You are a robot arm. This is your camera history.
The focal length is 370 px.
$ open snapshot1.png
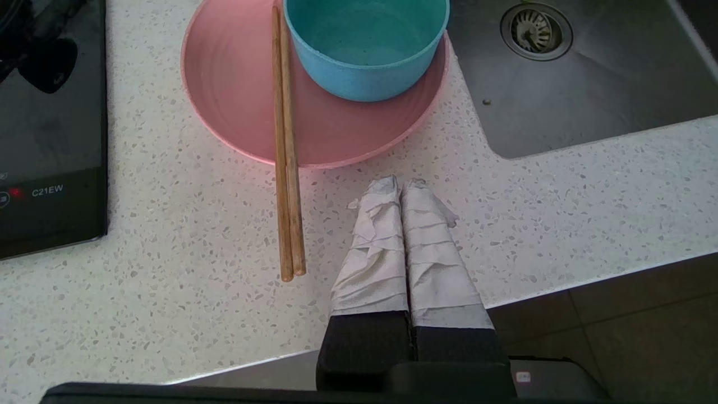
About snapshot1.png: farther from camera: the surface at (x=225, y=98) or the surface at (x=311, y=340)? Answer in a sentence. When the surface at (x=225, y=98) and the surface at (x=311, y=340) are compared by camera distance, the farther is the surface at (x=225, y=98).
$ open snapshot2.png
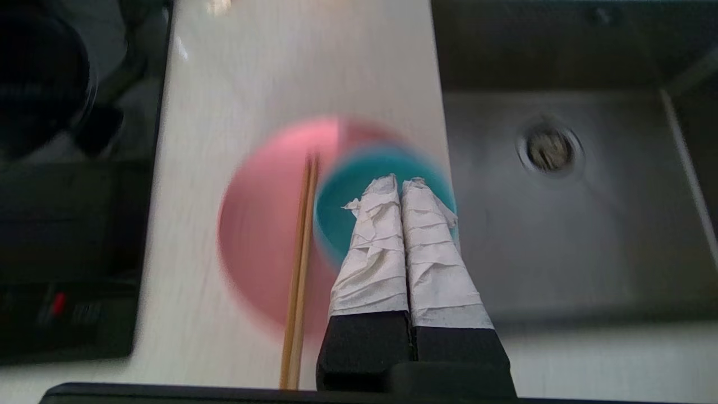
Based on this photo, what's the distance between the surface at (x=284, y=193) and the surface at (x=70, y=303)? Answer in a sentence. The 3D distance between the surface at (x=284, y=193) and the surface at (x=70, y=303) comes to 20.2 centimeters.
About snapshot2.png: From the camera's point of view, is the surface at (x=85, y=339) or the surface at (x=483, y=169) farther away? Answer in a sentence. Between the surface at (x=483, y=169) and the surface at (x=85, y=339), the one lying at greater depth is the surface at (x=483, y=169).
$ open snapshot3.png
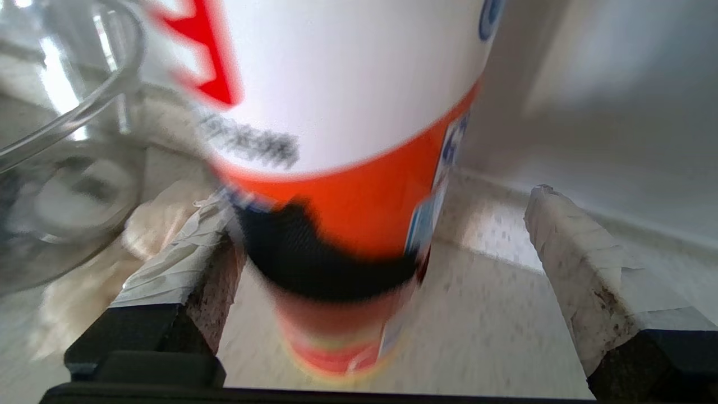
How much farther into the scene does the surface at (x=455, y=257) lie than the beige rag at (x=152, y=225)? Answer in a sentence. The surface at (x=455, y=257) is farther from the camera than the beige rag at (x=152, y=225) by 3.3 centimeters.
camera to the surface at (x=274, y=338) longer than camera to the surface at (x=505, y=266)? No.
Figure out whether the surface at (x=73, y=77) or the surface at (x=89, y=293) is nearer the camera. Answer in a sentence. Of the surface at (x=89, y=293) and the surface at (x=73, y=77), nearest the camera position is the surface at (x=89, y=293).
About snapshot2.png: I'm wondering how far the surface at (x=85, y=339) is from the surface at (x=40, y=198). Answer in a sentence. In the real scene, the surface at (x=40, y=198) and the surface at (x=85, y=339) are separated by 14.0 centimeters, point to point.
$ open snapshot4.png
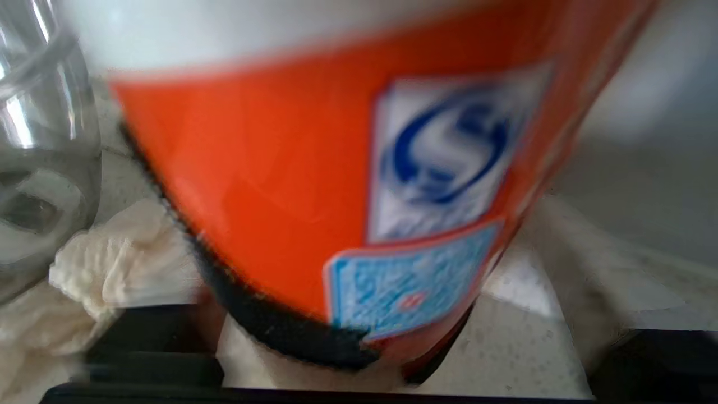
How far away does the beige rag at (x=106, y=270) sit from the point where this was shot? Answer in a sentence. The estimated depth of the beige rag at (x=106, y=270) from the camera is 13.5 centimeters.
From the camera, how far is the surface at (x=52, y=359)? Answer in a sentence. The z-distance from the camera to the surface at (x=52, y=359) is 14.0 centimeters.
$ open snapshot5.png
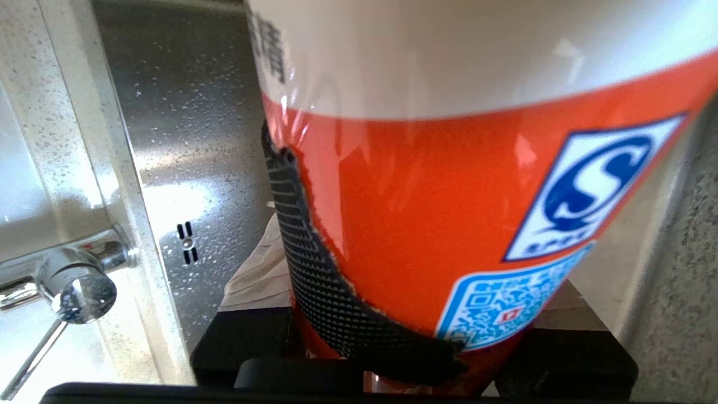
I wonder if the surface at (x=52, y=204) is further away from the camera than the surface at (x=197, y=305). No.
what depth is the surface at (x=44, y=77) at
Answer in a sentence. The camera sees the surface at (x=44, y=77) at a depth of 32.2 centimeters.
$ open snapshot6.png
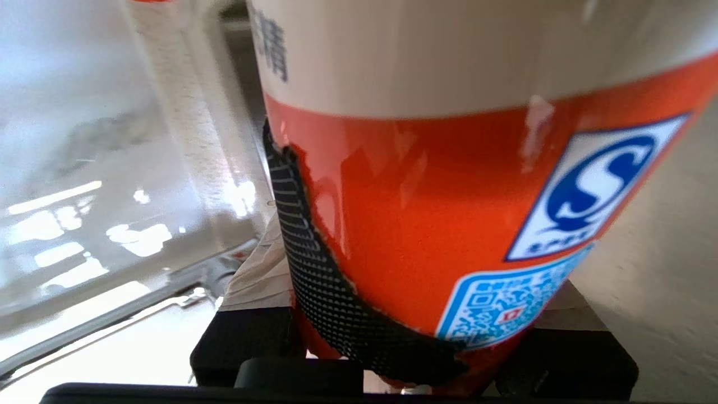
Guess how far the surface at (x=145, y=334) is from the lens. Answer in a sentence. The distance from the camera to the surface at (x=145, y=334) is 36.5 centimeters.
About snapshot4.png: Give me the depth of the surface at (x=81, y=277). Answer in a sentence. Looking through the camera, the surface at (x=81, y=277) is about 13.0 centimeters away.
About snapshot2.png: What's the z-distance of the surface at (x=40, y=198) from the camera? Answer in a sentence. The range from the camera to the surface at (x=40, y=198) is 33.0 centimeters.
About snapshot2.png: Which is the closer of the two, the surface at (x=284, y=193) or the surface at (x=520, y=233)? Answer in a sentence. Comparing how far the surface at (x=284, y=193) and the surface at (x=520, y=233) are from the camera, the nearer is the surface at (x=284, y=193).
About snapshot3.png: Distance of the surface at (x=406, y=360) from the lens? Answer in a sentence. Measured from the camera, the surface at (x=406, y=360) is 17.0 centimeters away.
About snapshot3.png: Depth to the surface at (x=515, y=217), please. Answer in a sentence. Seen from the camera, the surface at (x=515, y=217) lies at a depth of 19.1 centimeters.
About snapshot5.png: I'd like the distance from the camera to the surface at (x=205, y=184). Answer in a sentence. Measured from the camera, the surface at (x=205, y=184) is 40.6 centimeters away.
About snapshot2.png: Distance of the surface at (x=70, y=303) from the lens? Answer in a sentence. The picture puts the surface at (x=70, y=303) at a depth of 30.4 centimeters.
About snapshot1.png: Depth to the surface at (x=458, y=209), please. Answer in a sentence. From the lens, the surface at (x=458, y=209) is about 26.0 centimeters away.
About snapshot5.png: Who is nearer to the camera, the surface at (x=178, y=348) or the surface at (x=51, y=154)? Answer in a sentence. Depth-wise, of the surface at (x=178, y=348) and the surface at (x=51, y=154), the nearer is the surface at (x=51, y=154).
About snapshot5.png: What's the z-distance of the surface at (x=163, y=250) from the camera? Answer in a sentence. From where the picture was taken, the surface at (x=163, y=250) is about 39.3 centimeters away.
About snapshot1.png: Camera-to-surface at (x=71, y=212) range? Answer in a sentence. The surface at (x=71, y=212) sits 26.0 centimeters from the camera.
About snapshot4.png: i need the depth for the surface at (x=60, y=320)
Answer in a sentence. The surface at (x=60, y=320) has a depth from the camera of 14.1 centimeters.
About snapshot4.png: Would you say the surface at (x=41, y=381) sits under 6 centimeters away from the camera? No.
